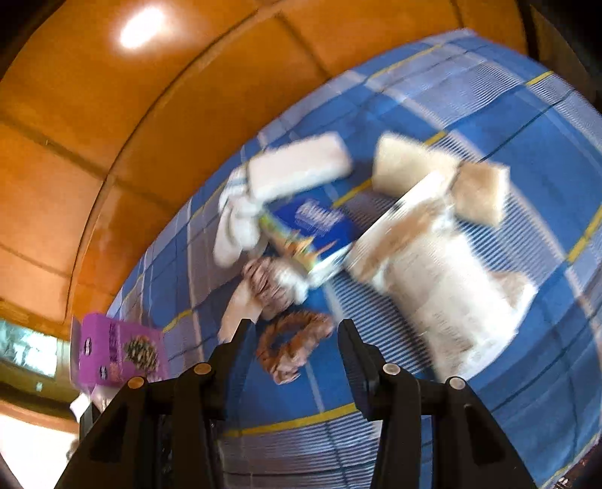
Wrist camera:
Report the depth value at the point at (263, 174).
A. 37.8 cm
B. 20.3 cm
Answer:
B.
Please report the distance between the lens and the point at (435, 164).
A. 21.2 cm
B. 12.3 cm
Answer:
B.
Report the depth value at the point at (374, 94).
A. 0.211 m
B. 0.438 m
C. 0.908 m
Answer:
A.
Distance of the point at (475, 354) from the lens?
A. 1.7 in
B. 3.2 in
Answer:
B.
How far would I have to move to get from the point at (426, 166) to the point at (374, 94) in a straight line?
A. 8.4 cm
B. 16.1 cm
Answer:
B.
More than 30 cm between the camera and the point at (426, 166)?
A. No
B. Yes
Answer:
A.
